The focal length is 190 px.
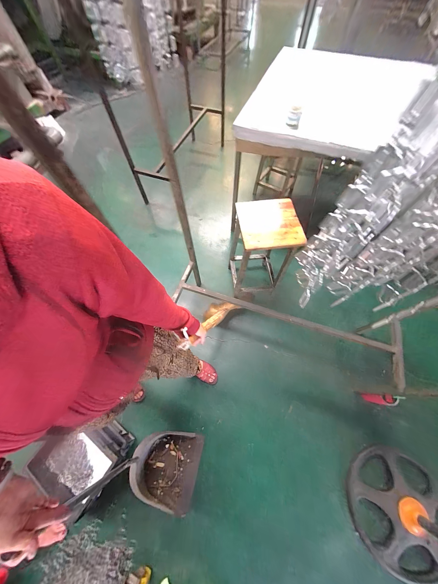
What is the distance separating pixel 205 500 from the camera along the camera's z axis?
0.959 metres

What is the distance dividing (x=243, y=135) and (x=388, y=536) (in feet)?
6.808

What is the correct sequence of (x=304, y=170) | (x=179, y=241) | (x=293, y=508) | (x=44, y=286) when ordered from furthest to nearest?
1. (x=304, y=170)
2. (x=179, y=241)
3. (x=293, y=508)
4. (x=44, y=286)

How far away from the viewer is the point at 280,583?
34.76 inches

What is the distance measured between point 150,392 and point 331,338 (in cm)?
121.1

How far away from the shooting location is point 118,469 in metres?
0.684

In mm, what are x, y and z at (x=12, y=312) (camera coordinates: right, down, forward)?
(-127, 13, 118)

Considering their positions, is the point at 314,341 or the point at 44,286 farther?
the point at 314,341

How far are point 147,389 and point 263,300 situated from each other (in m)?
0.999

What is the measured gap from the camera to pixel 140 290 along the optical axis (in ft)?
1.036

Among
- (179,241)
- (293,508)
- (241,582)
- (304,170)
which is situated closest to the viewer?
(241,582)

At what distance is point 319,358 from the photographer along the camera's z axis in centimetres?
124.0

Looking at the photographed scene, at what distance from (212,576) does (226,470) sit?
36.4cm

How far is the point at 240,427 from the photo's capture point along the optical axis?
111.1cm

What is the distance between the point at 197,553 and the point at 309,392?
94.2 centimetres

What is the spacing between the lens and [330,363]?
1222 mm

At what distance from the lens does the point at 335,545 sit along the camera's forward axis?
0.914m

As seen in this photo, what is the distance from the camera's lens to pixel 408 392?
1.100 meters

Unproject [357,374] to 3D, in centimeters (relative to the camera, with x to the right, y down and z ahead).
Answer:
(86.3, 51.5, 119.1)

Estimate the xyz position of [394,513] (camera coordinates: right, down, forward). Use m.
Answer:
(0.814, 1.028, 0.885)

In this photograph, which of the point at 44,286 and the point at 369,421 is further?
the point at 369,421

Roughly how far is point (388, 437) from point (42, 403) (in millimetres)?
1566

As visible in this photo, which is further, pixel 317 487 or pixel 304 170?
pixel 304 170
